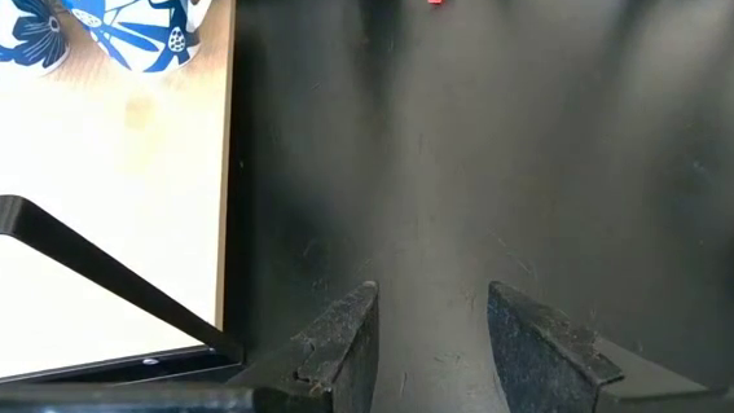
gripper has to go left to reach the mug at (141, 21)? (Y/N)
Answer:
Y.
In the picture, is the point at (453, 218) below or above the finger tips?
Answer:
The point at (453, 218) appears above the finger tips in the picture.
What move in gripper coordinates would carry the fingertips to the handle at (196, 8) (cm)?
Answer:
Move the gripper 16.7 cm left, 10.4 cm up and 26.2 cm forward.
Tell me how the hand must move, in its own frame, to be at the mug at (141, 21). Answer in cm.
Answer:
The TCP reaches the mug at (141, 21) after a tool-frame translation of 18.5 cm left, 9.0 cm up and 21.6 cm forward.
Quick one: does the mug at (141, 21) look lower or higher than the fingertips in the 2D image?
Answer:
In the 2D image, the mug at (141, 21) appears higher than the fingertips.
